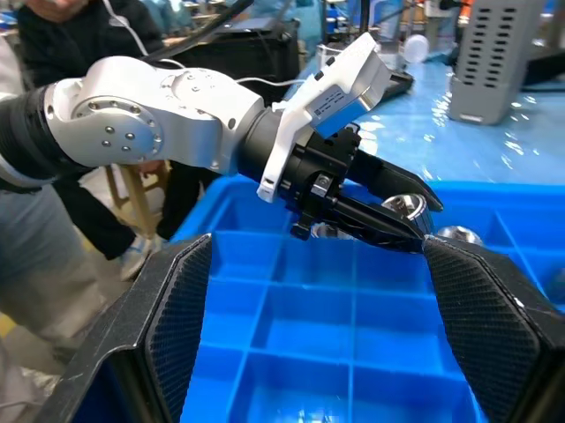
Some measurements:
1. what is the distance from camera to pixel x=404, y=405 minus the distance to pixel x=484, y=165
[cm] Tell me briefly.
Around -23.8 centimetres, I think.
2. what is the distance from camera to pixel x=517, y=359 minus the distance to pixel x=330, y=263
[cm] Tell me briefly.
Around -18.5 centimetres, I think.
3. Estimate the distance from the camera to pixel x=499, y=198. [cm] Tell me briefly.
25.4 centimetres.
